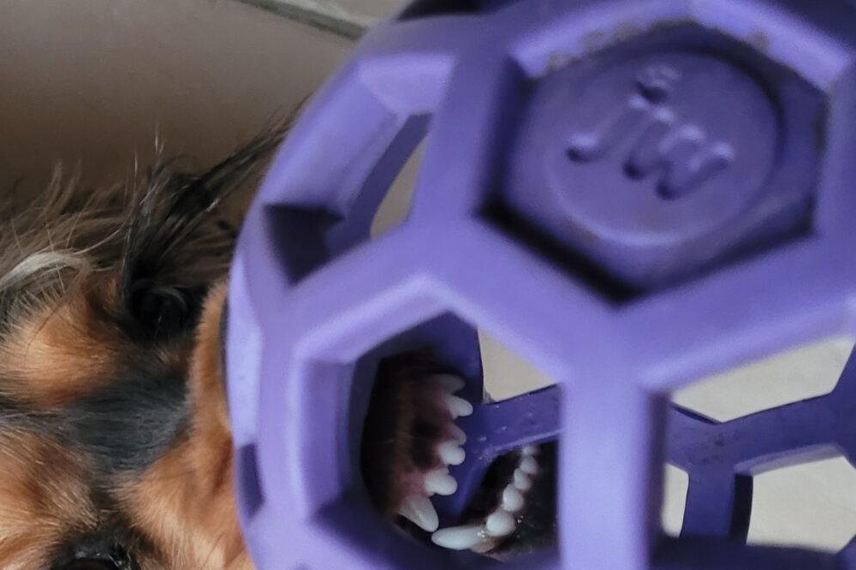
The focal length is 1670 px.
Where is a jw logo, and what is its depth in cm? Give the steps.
Location: (652, 139)
Edges: (580, 133), (729, 163)
Size in pixels = √((729 - 580)² + (163 - 133)²) = 152 px
True size ≈ 1.4 cm
Distance from the camera = focal length × true size / size in pixels = 1670 × 1.4 / 152 = 15.4 cm
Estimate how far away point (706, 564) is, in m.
0.154
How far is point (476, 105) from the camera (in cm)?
16.1
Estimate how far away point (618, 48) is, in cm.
16.1
